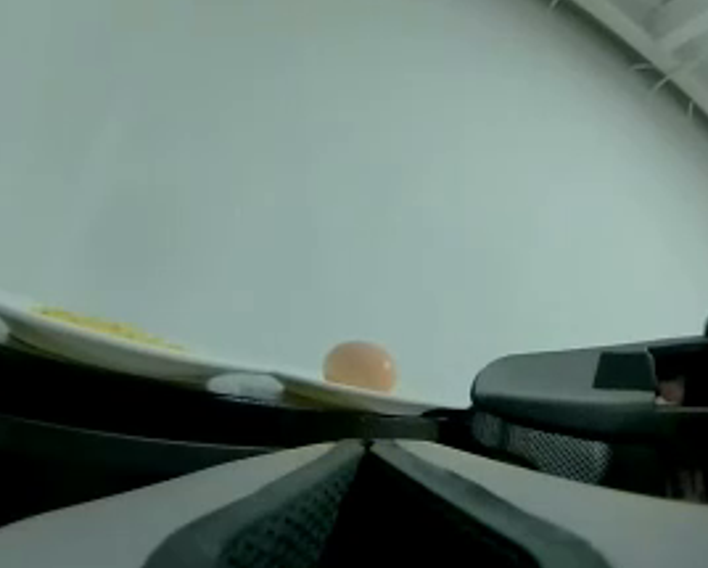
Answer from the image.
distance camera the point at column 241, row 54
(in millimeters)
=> The depth is 917 millimeters.
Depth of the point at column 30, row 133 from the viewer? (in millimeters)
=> Its depth is about 658 millimeters.
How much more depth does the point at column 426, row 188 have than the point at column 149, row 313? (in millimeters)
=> I'd say 257 millimeters.
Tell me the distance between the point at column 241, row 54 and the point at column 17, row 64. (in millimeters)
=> Best guess: 546 millimeters.
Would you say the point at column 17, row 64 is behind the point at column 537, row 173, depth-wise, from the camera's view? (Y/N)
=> N.
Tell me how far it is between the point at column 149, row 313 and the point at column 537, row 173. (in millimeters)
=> Estimated: 1188 millimeters.
